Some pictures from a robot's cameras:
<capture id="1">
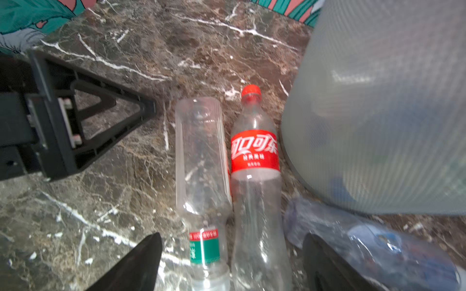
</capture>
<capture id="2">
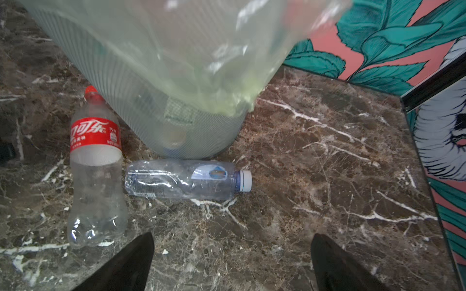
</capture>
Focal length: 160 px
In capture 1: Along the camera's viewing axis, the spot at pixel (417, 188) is 11.6 centimeters out.
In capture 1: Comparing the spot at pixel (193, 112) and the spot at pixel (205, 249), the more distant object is the spot at pixel (193, 112).
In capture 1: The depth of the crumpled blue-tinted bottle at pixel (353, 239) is 16.6 centimeters.
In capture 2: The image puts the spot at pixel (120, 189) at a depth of 25.5 centimeters.
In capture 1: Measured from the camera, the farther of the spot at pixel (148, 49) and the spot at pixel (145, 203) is the spot at pixel (148, 49).
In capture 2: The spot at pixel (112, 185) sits 23.8 centimeters from the camera.
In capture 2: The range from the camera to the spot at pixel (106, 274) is 6.5 centimeters.
